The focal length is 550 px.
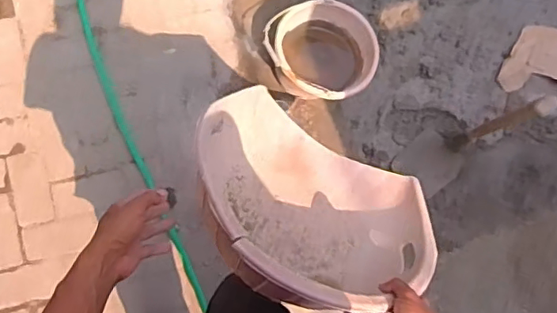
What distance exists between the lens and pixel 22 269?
4.868 feet

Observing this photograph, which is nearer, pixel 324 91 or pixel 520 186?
pixel 324 91

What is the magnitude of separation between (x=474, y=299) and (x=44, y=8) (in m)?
1.58

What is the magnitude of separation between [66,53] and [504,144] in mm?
1456

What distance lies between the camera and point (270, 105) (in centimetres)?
106.8

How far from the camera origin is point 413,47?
74.80 inches

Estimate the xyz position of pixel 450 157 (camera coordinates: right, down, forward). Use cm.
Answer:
(55.4, 0.4, 187.2)

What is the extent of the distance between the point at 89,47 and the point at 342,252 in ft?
3.59

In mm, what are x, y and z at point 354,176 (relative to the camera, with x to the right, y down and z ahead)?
(143, 39, 1087)

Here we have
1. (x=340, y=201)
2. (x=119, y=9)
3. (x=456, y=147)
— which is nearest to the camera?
(x=340, y=201)

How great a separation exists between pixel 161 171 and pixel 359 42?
0.68m

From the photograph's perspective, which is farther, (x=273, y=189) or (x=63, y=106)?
(x=63, y=106)

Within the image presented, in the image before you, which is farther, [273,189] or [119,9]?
[119,9]

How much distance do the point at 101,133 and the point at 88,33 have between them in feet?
1.06

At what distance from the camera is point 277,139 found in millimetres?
1060

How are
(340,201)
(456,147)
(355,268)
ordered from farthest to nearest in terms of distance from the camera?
(456,147)
(340,201)
(355,268)

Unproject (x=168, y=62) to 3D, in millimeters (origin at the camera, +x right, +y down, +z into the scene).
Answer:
(-338, -292, 1682)

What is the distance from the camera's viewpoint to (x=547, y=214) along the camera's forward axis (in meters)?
1.88

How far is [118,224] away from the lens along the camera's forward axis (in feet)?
2.08

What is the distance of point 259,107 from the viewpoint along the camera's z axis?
1045 mm

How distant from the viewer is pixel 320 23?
1.68 meters

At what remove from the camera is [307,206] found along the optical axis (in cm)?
101.5

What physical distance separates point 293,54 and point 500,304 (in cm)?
95.5
